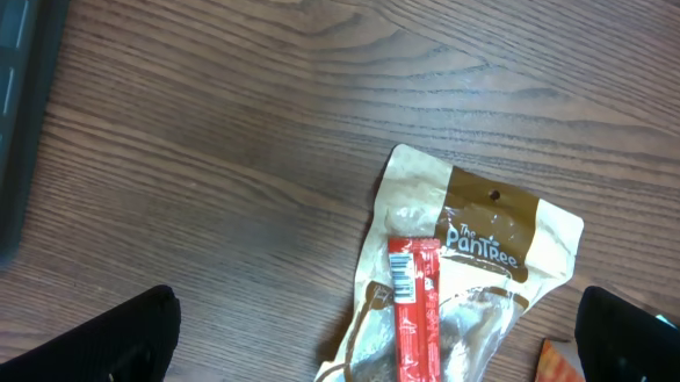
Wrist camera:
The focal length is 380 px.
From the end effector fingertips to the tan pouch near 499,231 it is 183 millimeters.
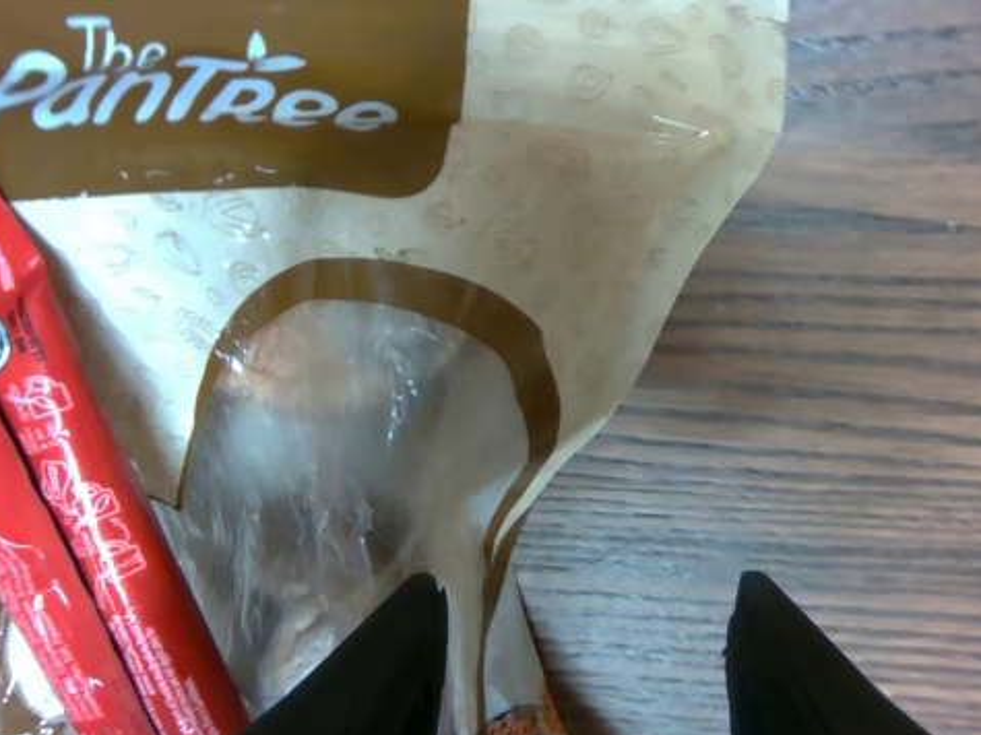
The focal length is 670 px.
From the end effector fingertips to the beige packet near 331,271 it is 57 millimeters.
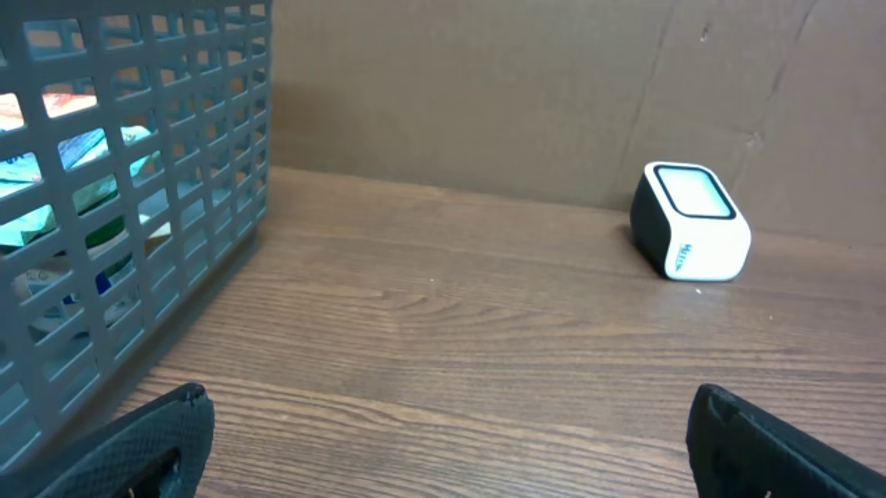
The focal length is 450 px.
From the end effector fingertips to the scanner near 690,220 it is 439 millimeters.
